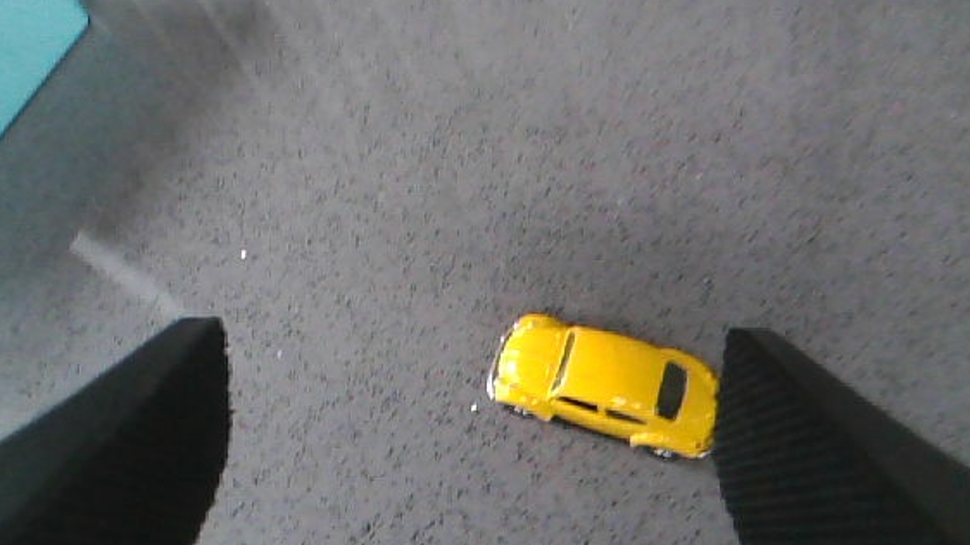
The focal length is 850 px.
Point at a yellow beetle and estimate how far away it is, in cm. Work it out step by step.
Location: (629, 388)
Edges: (594, 431), (622, 335)
Size in pixels = sqrt((622 - 594)^2 + (431 - 335)^2) = 100 px
Physical size: about 4.6 cm
Distance = focal length * physical size / size in pixels = 850 * 4.6 / 100 = 39.1 cm
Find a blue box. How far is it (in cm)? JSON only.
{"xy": [7, 16], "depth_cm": 65.9}
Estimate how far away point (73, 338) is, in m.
0.522
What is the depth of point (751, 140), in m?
0.481
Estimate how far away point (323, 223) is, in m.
0.522
